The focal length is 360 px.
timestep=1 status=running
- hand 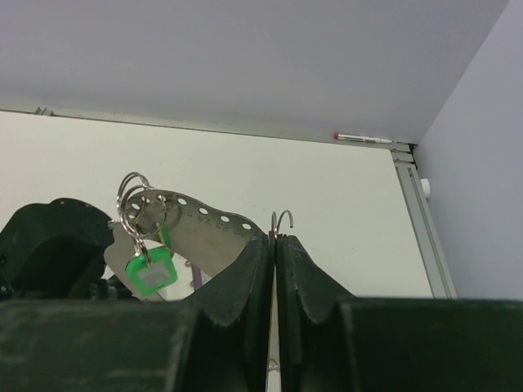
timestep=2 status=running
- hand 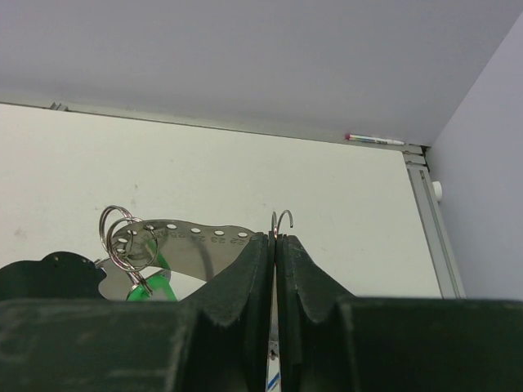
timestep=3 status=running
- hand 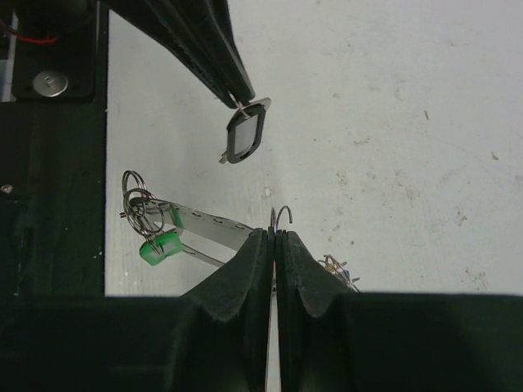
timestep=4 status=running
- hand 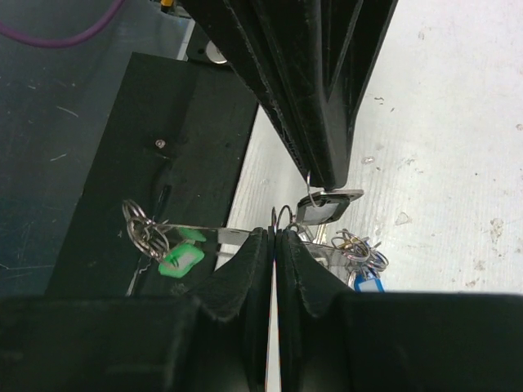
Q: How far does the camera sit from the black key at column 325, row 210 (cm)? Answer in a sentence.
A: The range from the camera to the black key at column 325, row 210 is 14.5 cm.
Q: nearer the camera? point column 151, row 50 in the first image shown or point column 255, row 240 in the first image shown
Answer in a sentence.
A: From the camera's viewpoint, the closer of point column 151, row 50 in the first image shown and point column 255, row 240 in the first image shown is point column 255, row 240 in the first image shown.
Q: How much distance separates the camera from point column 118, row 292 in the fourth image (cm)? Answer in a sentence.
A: Point column 118, row 292 in the fourth image has a depth from the camera of 30.1 cm.
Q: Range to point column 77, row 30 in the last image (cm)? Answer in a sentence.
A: Point column 77, row 30 in the last image is at a depth of 36.8 cm.
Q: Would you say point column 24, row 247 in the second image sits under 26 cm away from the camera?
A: no
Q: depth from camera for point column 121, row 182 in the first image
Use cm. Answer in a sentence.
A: Point column 121, row 182 in the first image sits 55.7 cm from the camera.
